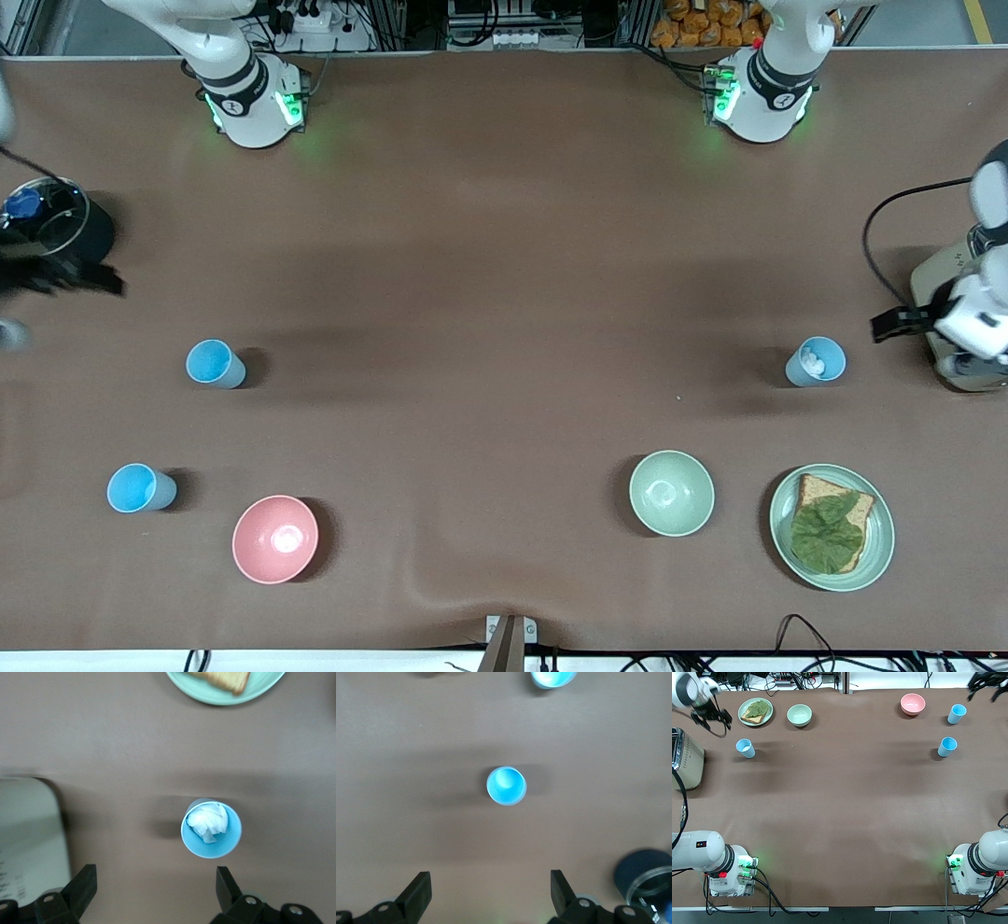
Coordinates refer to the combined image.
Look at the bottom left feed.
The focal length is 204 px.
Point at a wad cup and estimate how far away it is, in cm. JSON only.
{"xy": [212, 829], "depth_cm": 30.1}
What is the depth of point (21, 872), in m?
0.247
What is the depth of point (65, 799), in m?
0.346
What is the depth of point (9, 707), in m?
0.320
